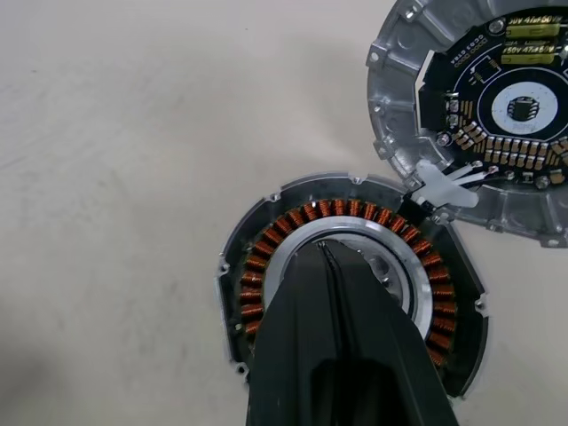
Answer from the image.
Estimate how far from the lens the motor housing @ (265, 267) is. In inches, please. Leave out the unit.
5.0
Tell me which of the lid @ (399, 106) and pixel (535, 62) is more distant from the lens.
lid @ (399, 106)
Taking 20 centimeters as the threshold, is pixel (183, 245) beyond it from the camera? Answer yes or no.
No.
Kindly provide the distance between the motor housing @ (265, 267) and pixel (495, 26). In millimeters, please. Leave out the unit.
99
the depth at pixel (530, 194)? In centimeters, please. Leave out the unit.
10.9
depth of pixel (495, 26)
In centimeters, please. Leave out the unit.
9.1
